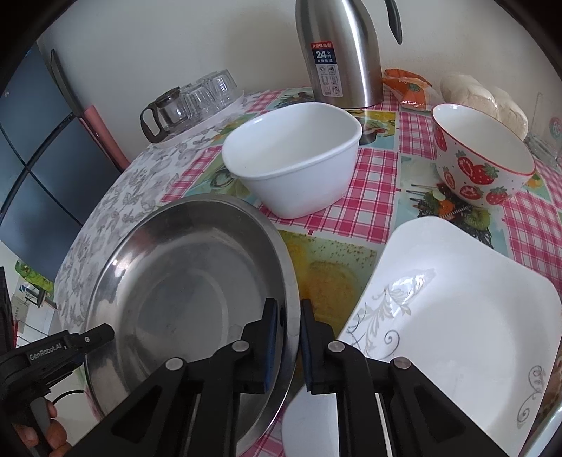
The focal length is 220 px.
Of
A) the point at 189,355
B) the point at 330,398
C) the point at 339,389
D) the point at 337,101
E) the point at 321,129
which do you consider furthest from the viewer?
the point at 337,101

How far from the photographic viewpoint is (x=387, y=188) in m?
0.176

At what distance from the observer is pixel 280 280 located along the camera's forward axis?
12.2 centimetres

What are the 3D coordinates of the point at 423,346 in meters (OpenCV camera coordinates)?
(0.082, 0.058, 0.099)

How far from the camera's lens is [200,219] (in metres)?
0.188

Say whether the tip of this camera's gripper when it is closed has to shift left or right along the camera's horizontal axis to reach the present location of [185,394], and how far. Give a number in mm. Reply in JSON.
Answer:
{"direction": "left", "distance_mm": 36}

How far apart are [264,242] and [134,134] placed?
3.979 feet

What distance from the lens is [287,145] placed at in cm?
20.9

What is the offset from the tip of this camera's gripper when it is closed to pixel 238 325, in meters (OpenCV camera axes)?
(-0.034, 0.018, 0.014)

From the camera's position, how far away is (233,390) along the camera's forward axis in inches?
2.14

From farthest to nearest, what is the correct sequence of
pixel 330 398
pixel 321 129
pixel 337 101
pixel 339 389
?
pixel 337 101 > pixel 321 129 > pixel 330 398 > pixel 339 389

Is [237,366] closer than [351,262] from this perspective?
Yes

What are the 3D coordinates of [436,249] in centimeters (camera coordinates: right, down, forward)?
(9.3, 0.1, 10.9)

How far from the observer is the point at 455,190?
5.57 inches

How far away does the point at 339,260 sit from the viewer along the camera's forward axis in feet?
0.501

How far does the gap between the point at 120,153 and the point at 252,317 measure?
60.57 inches

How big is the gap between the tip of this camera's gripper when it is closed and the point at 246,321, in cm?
3.4

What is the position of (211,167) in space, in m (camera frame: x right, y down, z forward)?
(-0.103, -0.111, 0.274)

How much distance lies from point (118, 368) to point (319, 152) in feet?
0.990

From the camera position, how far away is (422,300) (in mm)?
111

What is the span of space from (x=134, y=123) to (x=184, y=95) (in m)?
0.729

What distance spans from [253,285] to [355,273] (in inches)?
2.91

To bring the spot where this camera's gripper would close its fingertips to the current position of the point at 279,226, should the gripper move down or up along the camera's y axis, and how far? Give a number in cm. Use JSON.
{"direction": "up", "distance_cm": 5.5}

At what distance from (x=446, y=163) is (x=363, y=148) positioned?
104 mm

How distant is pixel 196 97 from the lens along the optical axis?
0.348m

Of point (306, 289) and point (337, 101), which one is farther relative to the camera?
point (337, 101)
